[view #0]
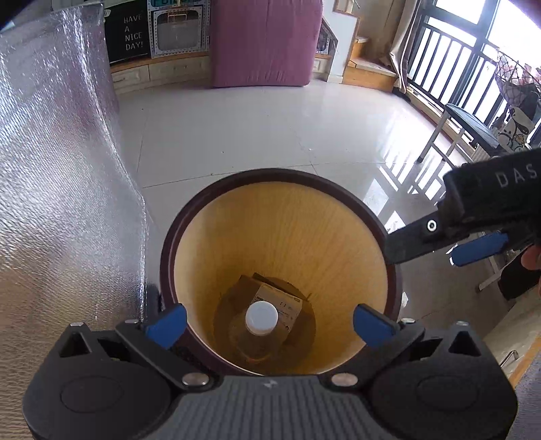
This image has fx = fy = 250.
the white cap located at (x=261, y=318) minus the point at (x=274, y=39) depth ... -99.7 centimeters
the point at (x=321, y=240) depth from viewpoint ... 34.2 centimeters
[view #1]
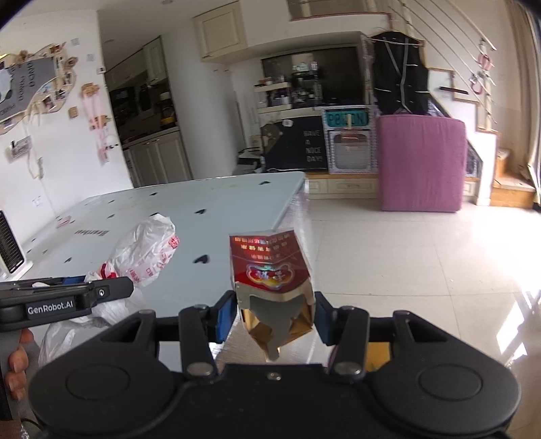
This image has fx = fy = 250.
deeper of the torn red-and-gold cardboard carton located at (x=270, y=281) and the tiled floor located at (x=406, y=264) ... the tiled floor
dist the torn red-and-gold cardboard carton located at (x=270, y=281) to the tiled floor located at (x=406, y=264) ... 144.8 centimeters
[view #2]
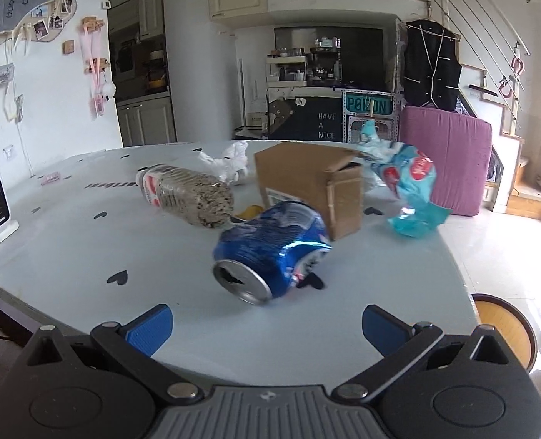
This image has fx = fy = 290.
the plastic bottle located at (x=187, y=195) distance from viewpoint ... 33.3 centimeters
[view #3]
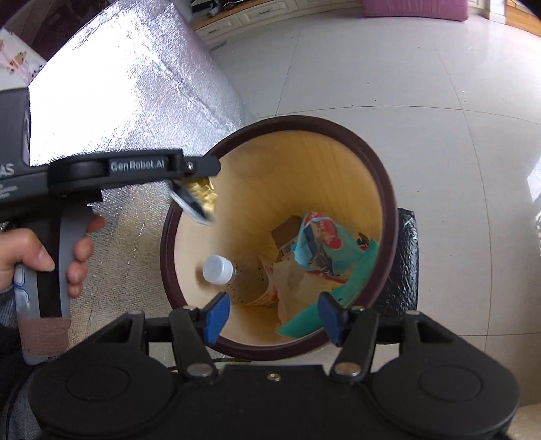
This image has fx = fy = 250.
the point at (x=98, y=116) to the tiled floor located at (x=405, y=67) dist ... 115.2 centimeters
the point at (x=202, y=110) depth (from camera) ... 41.2 centimeters
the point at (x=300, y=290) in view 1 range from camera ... 11.9 centimeters
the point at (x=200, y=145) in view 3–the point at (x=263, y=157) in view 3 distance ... 17.8 centimeters
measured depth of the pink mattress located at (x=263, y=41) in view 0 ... 123.3 centimeters
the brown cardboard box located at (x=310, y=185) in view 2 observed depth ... 30.3 centimeters
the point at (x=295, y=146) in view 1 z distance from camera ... 214.4 centimeters
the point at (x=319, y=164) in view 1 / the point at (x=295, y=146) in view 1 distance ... 26.5 centimeters
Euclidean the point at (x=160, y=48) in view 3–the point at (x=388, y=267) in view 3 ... 46.1 centimeters
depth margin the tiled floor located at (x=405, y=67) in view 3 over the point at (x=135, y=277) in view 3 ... 49.7 centimeters
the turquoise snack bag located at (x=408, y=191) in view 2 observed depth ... 39.4 centimeters
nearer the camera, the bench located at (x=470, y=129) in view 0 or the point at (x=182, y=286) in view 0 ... the point at (x=182, y=286) in view 0
